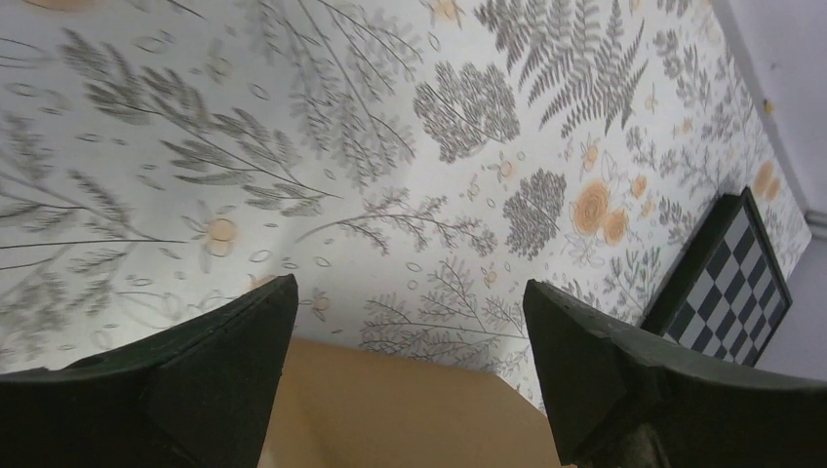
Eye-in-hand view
Operator: What is the depth value of the chessboard at column 719, row 307?
Robot: around 17.6 in
Operator: By how much, and which way, is the chessboard at column 719, row 307 off to the side of the gripper?
Robot: right by 13.0 in
